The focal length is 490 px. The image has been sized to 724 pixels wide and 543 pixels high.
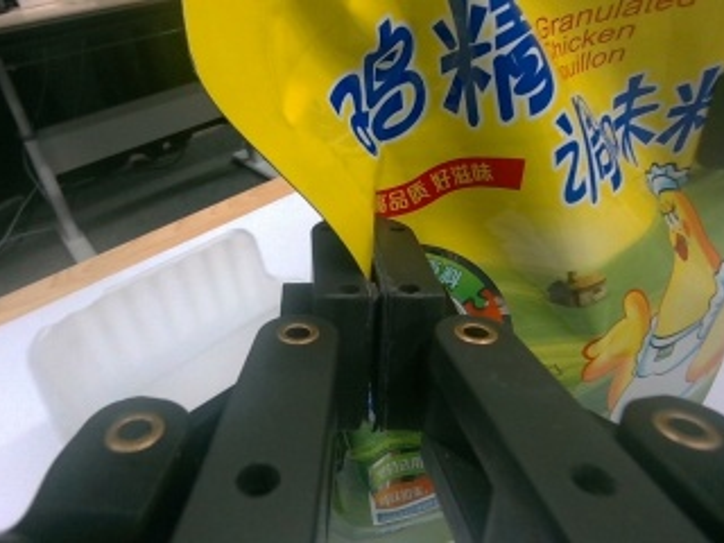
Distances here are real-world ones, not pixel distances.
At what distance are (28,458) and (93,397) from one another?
7.6cm

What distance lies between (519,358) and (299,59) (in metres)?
0.059

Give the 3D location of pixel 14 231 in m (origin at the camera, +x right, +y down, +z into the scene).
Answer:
(-1.160, -0.132, 1.550)

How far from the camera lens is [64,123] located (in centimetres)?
149.4

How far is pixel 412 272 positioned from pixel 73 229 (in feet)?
5.654

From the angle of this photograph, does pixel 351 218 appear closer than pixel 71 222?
Yes

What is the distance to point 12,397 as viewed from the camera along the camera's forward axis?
292mm

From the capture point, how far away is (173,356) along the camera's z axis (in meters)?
0.261

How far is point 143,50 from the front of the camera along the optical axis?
67.84 inches

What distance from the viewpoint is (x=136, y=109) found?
1708 millimetres

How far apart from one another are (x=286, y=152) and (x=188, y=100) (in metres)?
2.039

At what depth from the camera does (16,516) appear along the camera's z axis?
233 mm

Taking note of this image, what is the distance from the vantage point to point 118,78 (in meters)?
1.686

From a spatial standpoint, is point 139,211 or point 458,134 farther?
point 139,211

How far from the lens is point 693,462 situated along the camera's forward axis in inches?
2.17

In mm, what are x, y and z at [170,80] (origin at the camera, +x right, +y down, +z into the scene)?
(-742, -741, 1849)

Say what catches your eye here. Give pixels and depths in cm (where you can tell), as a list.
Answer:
- tray [150,329]: 24.6 cm
- pouch [523,145]

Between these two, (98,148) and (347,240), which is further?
(98,148)
